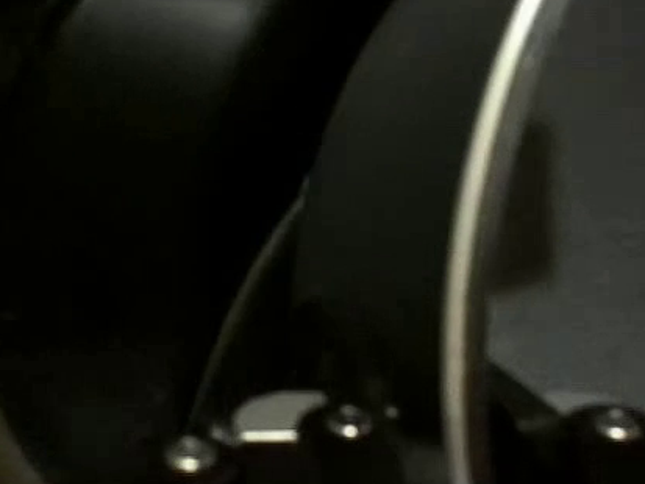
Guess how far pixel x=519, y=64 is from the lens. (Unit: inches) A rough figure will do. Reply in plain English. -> 5 inches, roughly.
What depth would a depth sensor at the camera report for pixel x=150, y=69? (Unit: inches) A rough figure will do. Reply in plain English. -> Roughly 8 inches from the viewpoint.
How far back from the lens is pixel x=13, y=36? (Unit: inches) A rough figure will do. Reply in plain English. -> That's 7 inches.
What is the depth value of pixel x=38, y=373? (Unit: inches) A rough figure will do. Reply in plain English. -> Roughly 8 inches.
